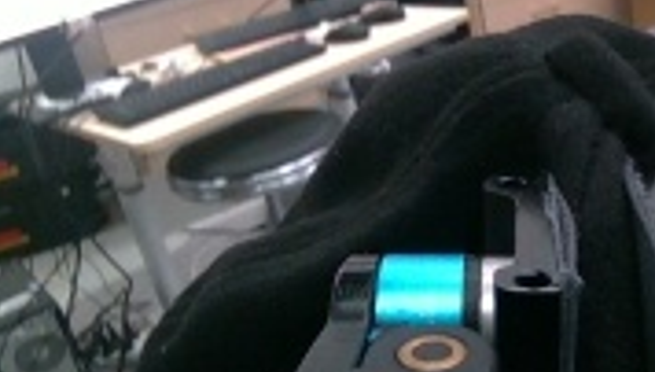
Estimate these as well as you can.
Comparing how far point (226, 174) and point (296, 9) are from the camera, the farther is point (296, 9).
Point (38, 303) has a depth from the camera of one hundred sixty-four centimetres.
Measured from the camera, the farther of point (23, 241) and point (450, 171) is point (23, 241).
In the comparison between point (123, 285) and point (163, 116), the closer to the camera is point (163, 116).
The Euclidean distance from point (226, 174) to point (23, 241) measures one hundred fifty-one centimetres.
